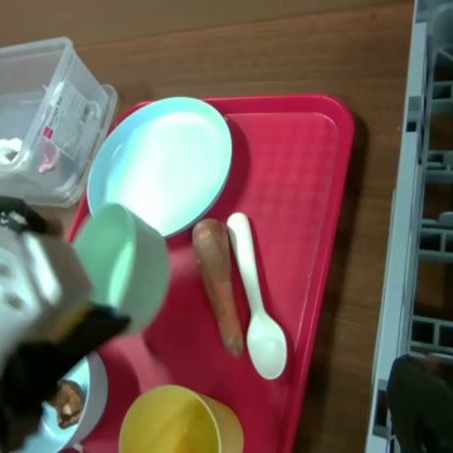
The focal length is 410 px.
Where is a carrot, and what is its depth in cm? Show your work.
Pixel: (210, 234)
Opposite edges: (207, 219), (225, 347)
Size in pixels = sqrt((225 - 207)^2 + (347 - 219)^2) = 129 px
Real size: about 11.8 cm
Distance from the camera = focal length * real size / size in pixels = 410 * 11.8 / 129 = 37.5 cm
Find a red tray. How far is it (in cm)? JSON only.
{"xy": [291, 130], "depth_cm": 42.6}
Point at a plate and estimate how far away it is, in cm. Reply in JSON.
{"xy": [162, 161], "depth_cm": 48.2}
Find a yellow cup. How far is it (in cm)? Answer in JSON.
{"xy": [176, 422], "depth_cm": 31.9}
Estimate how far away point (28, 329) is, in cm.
19.8
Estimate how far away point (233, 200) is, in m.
0.423
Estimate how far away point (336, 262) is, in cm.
35.7
